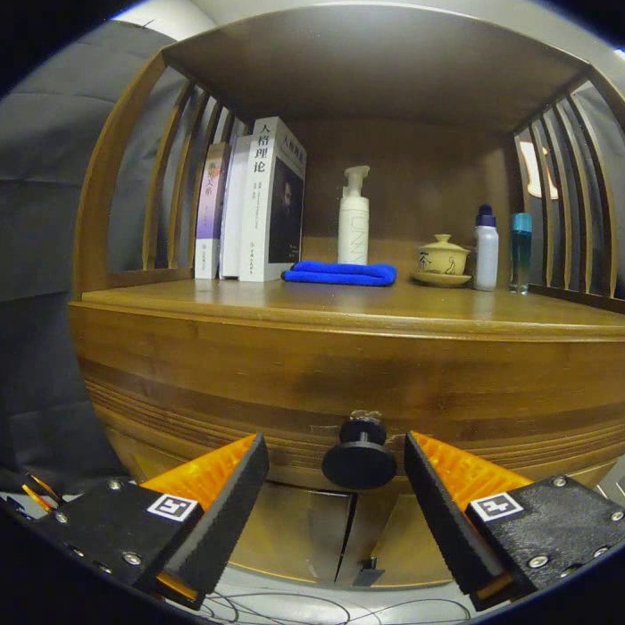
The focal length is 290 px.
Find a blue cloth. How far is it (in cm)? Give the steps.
Location: (310, 270)
Endpoints: (288, 271), (396, 275)
Span in the image = sqrt((396 - 288)^2 + (275 - 271)^2) = 108 px
Physical span ≈ 13.7 cm
Depth = focal length * physical span / span in the image = 290 * 13.7 / 108 = 36.8 cm
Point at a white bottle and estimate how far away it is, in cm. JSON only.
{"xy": [353, 204], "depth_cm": 39.3}
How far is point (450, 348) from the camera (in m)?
0.144
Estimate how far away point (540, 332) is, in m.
0.139
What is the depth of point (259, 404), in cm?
16.5
